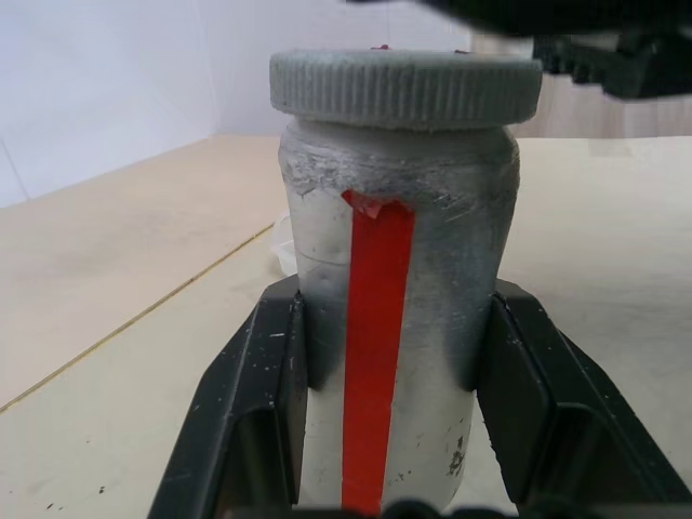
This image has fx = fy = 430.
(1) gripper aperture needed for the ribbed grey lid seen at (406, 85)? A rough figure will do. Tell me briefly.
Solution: My estimate is 0.01 meters.
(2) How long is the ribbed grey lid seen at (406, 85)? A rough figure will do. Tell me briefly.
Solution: Estimated 0.04 meters.
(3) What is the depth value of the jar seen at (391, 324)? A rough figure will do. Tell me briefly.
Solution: It's 0.07 meters away.
